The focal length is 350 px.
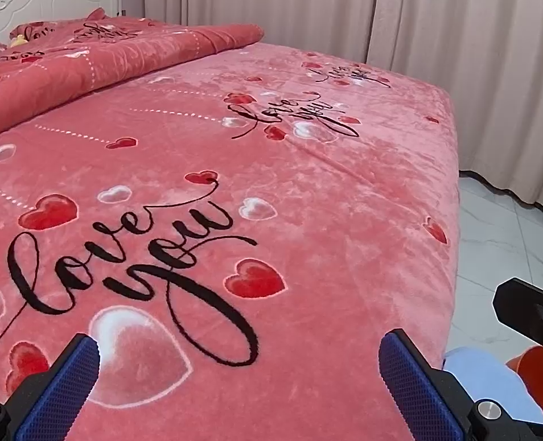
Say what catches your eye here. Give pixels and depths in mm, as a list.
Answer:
- bed (183, 172): 522 mm

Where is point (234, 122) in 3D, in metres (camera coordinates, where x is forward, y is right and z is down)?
(0.712, -0.075, -0.207)

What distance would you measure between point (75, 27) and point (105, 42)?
602 mm

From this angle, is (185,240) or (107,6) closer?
(185,240)

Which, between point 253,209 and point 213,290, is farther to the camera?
point 253,209

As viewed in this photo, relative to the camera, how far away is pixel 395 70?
1.66 m

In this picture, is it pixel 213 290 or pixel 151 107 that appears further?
pixel 151 107

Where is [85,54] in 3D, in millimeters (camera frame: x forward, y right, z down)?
(834, -524, -498)

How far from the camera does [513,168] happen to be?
1.67m

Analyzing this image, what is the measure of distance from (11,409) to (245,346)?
0.24 meters

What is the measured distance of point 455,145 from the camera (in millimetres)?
857

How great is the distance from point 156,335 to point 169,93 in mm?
777

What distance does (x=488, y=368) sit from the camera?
309 mm

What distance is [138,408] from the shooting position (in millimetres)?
221

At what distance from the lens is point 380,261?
39.9 centimetres

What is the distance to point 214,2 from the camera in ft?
6.25

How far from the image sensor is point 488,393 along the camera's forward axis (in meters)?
0.27

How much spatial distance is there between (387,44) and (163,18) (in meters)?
1.53
